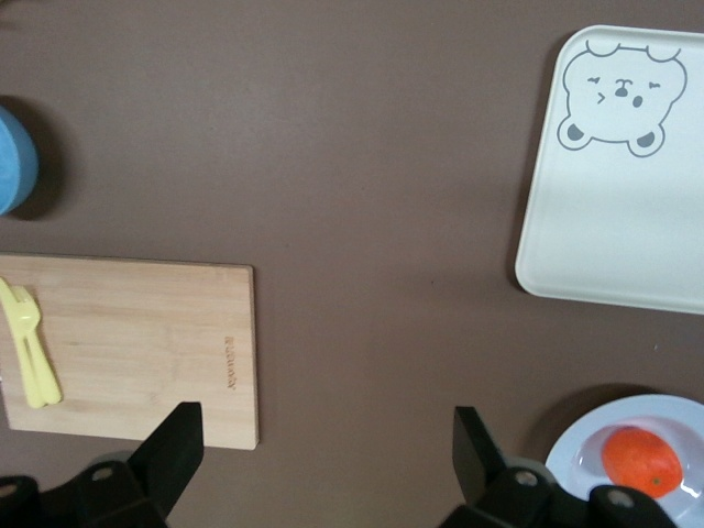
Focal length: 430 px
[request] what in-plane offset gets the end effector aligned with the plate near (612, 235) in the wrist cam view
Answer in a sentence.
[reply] The horizontal and vertical correction to target the plate near (612, 235) is 28.2 cm to the right and 7.2 cm up.
